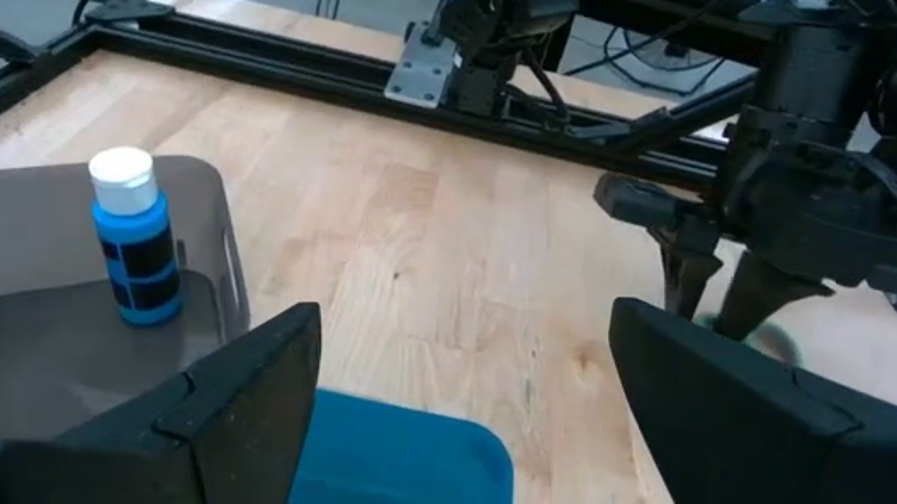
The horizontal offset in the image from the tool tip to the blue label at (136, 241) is 5.6in left.
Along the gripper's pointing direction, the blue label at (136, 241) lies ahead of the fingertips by 5.8in.
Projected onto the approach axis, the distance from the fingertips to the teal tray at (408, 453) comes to 3.8in.
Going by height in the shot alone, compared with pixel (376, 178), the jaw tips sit lower.
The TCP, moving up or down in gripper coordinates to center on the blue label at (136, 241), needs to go 1.7in down.
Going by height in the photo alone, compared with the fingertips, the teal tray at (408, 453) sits lower.
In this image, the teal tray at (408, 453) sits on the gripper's left.
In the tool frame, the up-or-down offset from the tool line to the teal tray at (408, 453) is 4.9in down.
